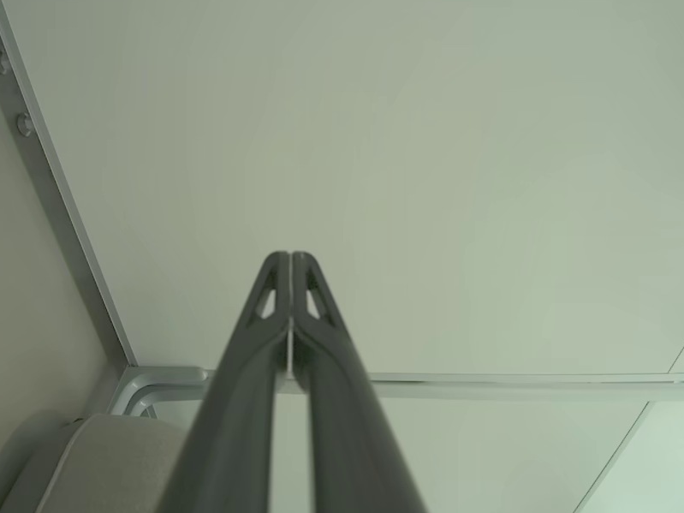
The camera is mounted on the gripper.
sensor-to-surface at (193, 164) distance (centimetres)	61.4
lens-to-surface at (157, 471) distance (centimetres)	59.1
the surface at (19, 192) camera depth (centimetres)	60.3
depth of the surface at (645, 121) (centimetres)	59.7
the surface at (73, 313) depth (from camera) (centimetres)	74.6
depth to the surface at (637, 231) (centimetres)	69.6
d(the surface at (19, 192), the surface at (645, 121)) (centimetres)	93.6
